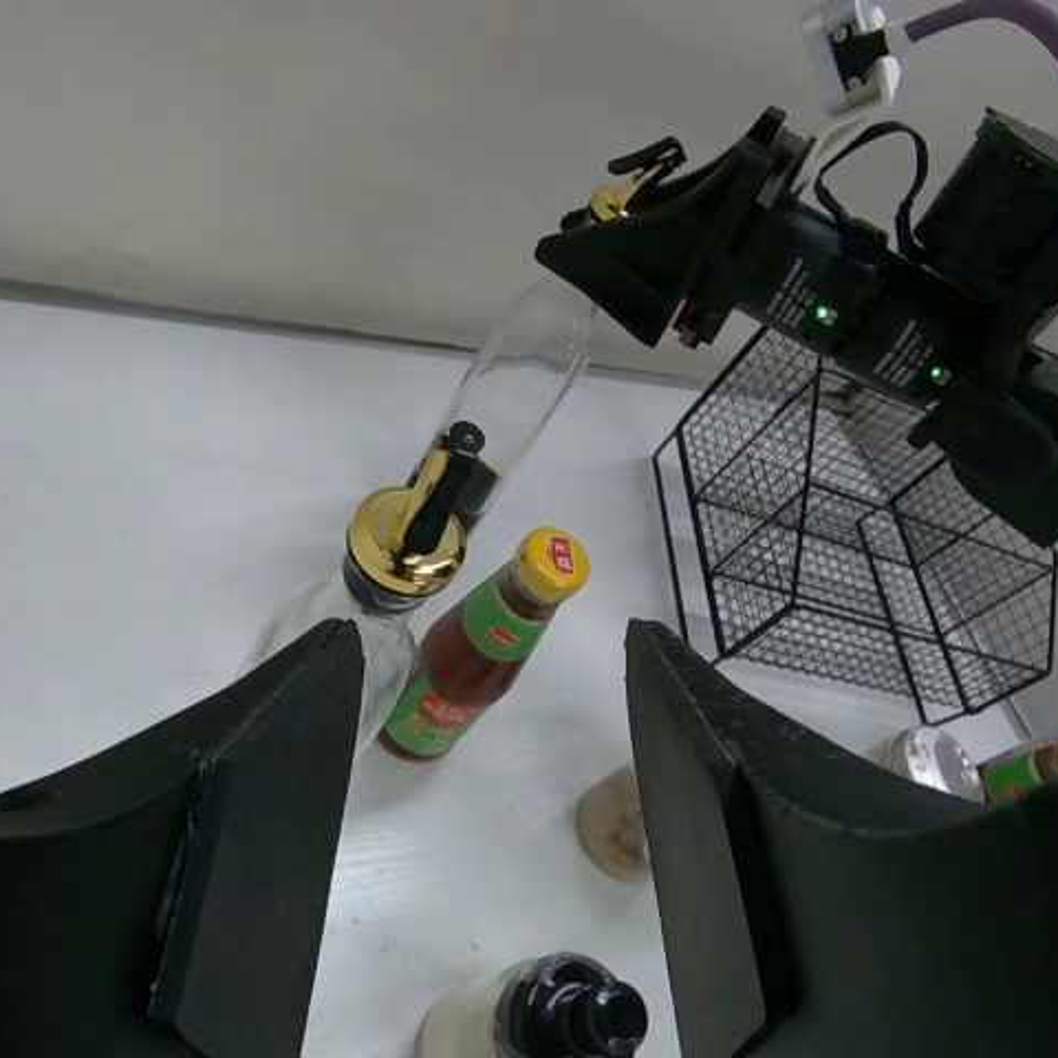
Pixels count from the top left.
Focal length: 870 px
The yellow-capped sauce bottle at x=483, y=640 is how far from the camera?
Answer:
Roughly 41 centimeters
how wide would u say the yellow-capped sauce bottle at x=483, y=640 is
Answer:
Roughly 5 centimeters
